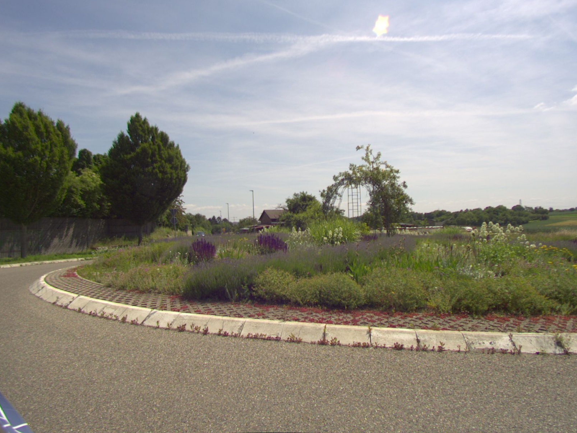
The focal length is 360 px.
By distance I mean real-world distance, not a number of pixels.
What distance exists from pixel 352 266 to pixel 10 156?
21.1 m

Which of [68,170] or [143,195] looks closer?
[68,170]

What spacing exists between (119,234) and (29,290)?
103 feet

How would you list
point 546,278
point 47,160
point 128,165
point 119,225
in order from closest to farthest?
point 546,278, point 47,160, point 128,165, point 119,225

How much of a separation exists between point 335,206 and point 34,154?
17494 mm

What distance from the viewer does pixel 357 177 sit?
14014mm

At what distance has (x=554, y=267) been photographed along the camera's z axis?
20.5 feet

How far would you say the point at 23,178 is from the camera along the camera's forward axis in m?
19.7

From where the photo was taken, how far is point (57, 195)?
2163 cm

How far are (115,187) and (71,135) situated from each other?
5.19m

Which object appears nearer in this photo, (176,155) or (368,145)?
(368,145)

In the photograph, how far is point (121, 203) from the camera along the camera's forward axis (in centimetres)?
2769

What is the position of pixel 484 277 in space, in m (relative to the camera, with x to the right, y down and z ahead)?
(2.85, 0.86, 5.34)

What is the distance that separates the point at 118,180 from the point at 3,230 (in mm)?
8214

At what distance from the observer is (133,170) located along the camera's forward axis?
2740cm

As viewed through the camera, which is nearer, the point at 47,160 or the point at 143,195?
the point at 47,160

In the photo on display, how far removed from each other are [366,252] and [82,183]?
32.2m

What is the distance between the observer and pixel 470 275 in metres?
5.34

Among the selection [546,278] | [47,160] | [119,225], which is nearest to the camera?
[546,278]

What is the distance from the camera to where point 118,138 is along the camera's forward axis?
28169mm

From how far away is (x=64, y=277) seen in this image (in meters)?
8.58

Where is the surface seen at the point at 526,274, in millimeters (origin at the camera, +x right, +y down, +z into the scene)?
(4016, 946, 6219)

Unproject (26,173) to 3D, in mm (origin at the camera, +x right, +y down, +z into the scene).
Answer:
(-14830, -2383, 19885)
